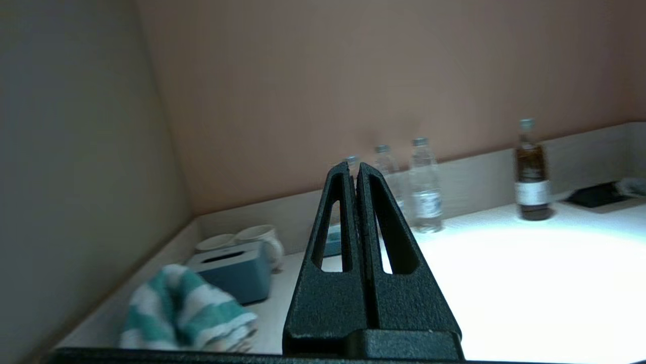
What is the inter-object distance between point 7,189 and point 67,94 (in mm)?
174

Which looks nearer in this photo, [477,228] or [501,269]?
[501,269]

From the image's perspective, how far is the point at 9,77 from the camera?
35.9 centimetres

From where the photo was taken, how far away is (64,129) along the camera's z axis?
16.73 inches

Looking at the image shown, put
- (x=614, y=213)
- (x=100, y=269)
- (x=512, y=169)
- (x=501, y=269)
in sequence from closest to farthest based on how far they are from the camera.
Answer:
(x=100, y=269) < (x=501, y=269) < (x=614, y=213) < (x=512, y=169)

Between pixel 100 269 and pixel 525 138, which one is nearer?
pixel 100 269

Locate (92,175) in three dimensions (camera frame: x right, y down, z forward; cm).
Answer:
(-33.0, -1.6, 46.3)

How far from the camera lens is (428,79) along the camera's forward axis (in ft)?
2.65

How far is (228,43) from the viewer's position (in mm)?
742

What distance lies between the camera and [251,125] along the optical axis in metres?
0.79

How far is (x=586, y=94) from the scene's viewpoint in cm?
85.4

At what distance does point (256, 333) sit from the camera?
54.2cm

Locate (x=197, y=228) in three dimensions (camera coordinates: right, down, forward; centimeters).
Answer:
(-30.2, 10.0, 78.2)

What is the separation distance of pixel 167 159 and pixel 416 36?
646 mm

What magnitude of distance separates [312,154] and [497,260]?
0.47 meters

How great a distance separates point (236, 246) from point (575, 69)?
953 millimetres

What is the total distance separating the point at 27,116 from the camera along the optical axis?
0.37 m

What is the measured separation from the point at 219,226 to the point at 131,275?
0.32m

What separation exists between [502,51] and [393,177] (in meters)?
0.42

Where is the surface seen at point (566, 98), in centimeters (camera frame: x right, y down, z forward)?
(63.8, -23.1, 85.2)

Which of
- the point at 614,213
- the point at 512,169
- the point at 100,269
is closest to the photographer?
the point at 100,269

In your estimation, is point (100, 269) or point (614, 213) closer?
point (100, 269)

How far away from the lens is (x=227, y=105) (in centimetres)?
76.9
